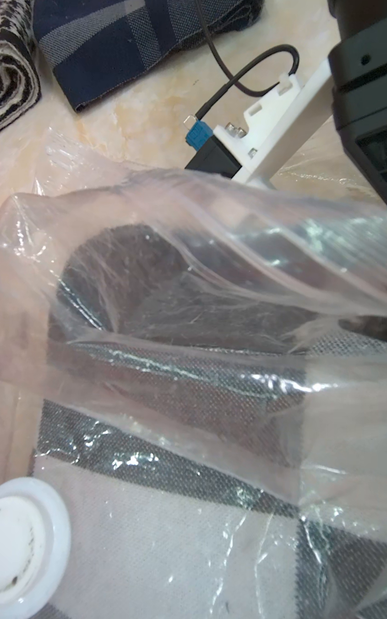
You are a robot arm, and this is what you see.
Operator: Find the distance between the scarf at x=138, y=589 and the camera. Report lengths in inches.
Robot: 5.1
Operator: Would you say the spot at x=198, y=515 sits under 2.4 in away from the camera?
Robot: Nope.
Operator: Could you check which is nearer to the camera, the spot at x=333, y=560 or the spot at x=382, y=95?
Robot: spot at x=382, y=95
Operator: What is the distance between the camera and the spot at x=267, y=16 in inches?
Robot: 12.0
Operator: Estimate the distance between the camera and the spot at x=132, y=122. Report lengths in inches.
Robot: 13.2
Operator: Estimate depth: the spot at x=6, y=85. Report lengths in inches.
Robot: 14.7
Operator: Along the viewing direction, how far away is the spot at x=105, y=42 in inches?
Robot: 12.9
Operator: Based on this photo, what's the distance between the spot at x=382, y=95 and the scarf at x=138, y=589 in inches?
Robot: 8.1
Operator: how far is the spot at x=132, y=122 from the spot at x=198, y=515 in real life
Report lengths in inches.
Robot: 14.4
